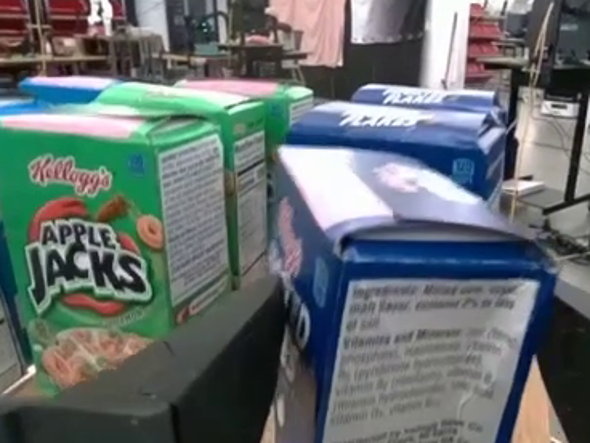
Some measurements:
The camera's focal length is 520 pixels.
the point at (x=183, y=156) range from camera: 19.7 centimetres
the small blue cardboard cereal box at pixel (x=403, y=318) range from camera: 7.9 centimetres
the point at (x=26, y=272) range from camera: 22.2 centimetres
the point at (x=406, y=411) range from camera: 8.5 centimetres
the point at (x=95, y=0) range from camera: 451.1 centimetres
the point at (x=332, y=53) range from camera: 458.4 centimetres
